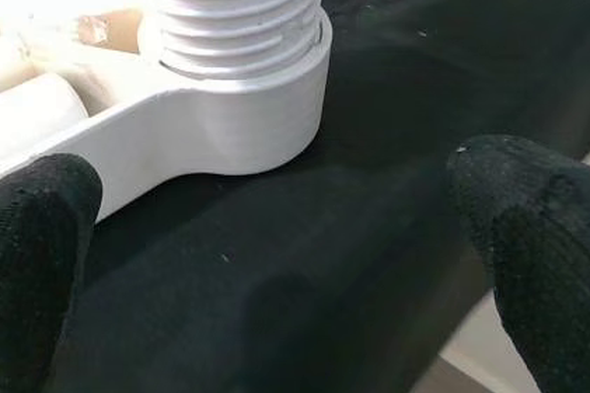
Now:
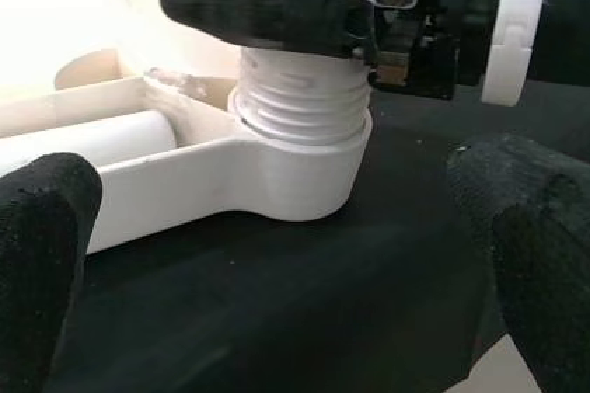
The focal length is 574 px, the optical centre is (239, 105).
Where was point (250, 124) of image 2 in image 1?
[172, 66]
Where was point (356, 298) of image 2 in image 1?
[350, 250]
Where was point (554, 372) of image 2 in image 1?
on the gripper
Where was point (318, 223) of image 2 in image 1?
[288, 165]
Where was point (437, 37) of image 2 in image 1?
moved
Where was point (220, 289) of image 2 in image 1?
[181, 282]
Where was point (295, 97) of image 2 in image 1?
[223, 21]
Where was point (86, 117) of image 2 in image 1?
out of view
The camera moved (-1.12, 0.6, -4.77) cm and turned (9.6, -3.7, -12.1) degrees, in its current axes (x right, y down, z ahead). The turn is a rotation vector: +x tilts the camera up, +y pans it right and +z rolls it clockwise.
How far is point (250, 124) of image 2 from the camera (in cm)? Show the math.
In image 1: (172, 66)
Lens distortion: small
Without the rotation = (172, 66) rotated by (-9.6, 3.7, 12.1) degrees = (209, 152)
Disparity in x = 209 - 250 = -41 px
Pixels from centre = 209 - 239 = -30 px
Depth = (focal length * move right - pixels from centre * move ahead) / disparity = (574 * (-1.12) - (-30) * (-4.77)) / (-41) = (-642.88 - 143.1) / (-41) = -785.98 / (-41) = 19.2 cm
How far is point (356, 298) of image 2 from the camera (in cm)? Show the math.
In image 1: (350, 250)
Lens distortion: small
Without the rotation = (350, 250) rotated by (-9.6, 3.7, 12.1) degrees = (351, 386)
Disparity in y = 386 - 298 = 88 px
Pixels from centre = 386 - 105 = 281 px
Depth = (focal length * move down - pixels from centre * move ahead) / disparity = (574 * 0.6 - 281 * (-4.77)) / 88 = (344.4 - (-1340.37)) / 88 = 1684.77 / 88 = 19.1 cm
